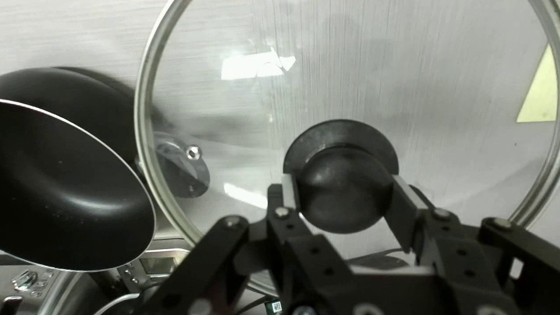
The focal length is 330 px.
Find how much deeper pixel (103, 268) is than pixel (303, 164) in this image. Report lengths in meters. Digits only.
0.24

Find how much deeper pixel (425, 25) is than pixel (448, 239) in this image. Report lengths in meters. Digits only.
0.23

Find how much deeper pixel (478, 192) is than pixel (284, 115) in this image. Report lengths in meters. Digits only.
0.07

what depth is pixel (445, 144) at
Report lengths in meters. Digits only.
0.42

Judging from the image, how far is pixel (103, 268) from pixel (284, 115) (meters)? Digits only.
0.30

